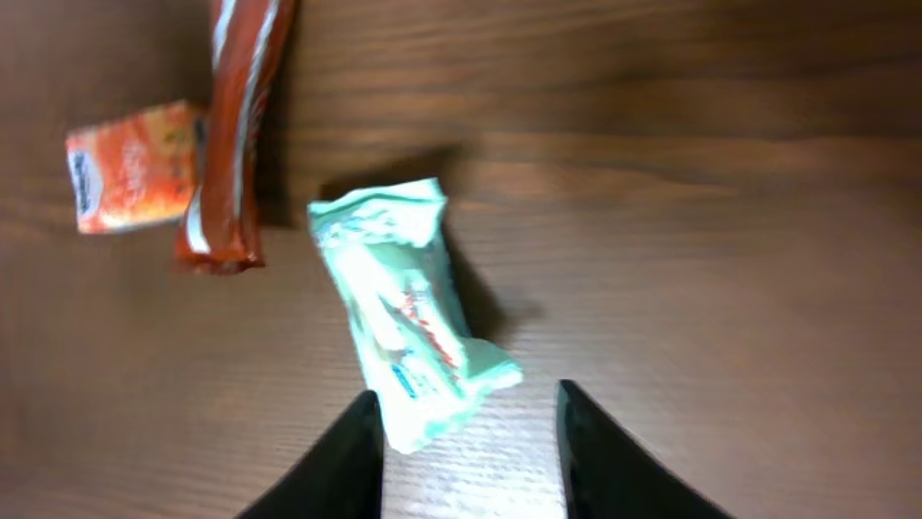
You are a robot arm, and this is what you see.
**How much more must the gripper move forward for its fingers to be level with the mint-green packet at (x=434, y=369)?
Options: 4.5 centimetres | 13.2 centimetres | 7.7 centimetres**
7.7 centimetres

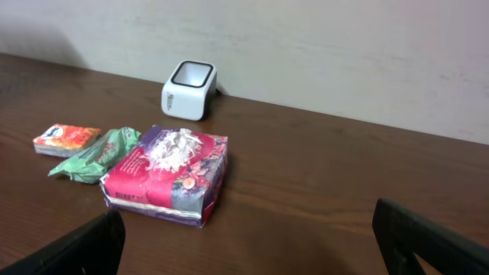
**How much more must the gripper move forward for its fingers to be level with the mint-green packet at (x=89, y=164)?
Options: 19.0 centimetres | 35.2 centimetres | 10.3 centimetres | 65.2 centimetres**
19.0 centimetres

